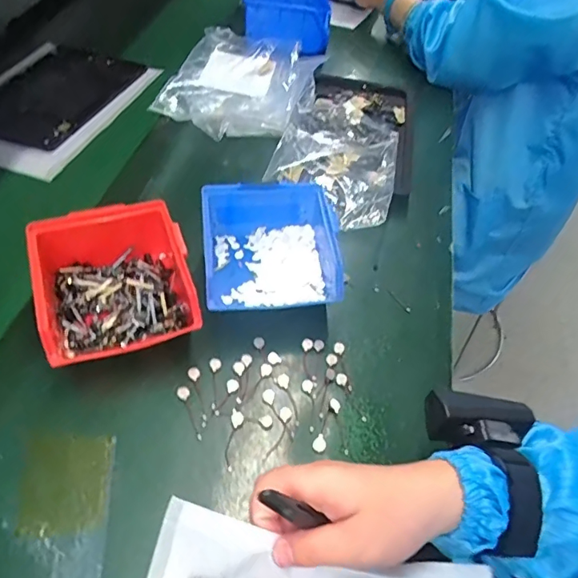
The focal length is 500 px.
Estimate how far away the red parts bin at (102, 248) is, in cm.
43.6
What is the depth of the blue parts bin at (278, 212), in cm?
48.0
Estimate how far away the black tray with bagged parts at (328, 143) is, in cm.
63.1
